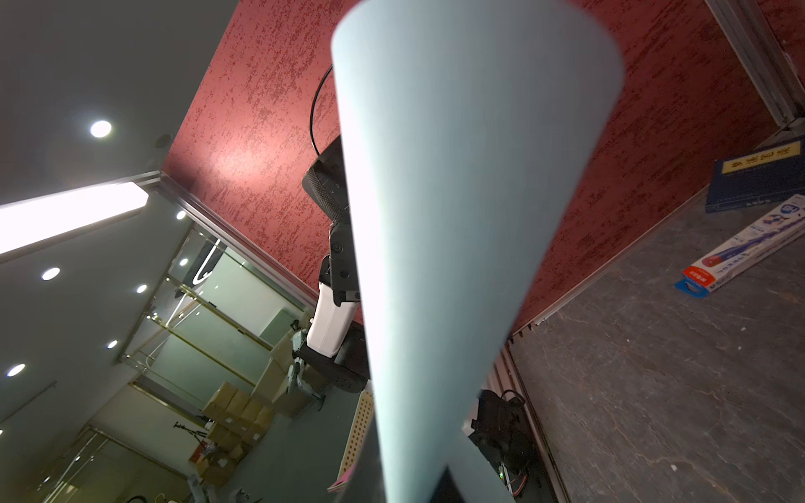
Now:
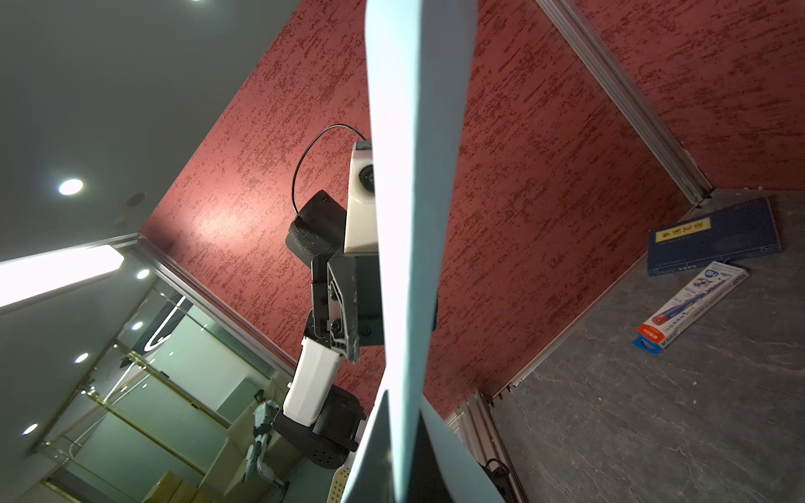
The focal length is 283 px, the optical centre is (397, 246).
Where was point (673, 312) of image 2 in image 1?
[730, 253]
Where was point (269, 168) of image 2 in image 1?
[279, 97]
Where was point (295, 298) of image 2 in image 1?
[316, 236]
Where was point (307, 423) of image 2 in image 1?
[329, 354]
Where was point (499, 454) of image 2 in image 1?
[515, 386]
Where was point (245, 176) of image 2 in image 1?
[255, 107]
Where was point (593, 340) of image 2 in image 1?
[627, 282]
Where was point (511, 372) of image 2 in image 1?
[533, 312]
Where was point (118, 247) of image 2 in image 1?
[143, 184]
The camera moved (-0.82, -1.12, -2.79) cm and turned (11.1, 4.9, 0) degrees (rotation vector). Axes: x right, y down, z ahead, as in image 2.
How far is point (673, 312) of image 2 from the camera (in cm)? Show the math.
Same point in image 1: (730, 253)
Lens distortion: small
Corrected for the turn = (730, 253) rotated by (-11.1, -4.9, 0) degrees = (684, 306)
Disparity in x = 684 − 673 = 11 px
Pixels from centre = 684 − 397 = 287 px
Depth = (focal length × move right − pixels from centre × move ahead) ÷ disparity = (283 × (-0.82) − 287 × (-2.79)) ÷ 11 = (-232.06 − (-800.73)) ÷ 11 = 568.67 ÷ 11 = 51.7 cm
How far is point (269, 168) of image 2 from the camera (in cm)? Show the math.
Same point in image 1: (279, 97)
Lens distortion: small, but non-square pixels can throw off triangulation
Depth by eye ≈ 67.1 cm
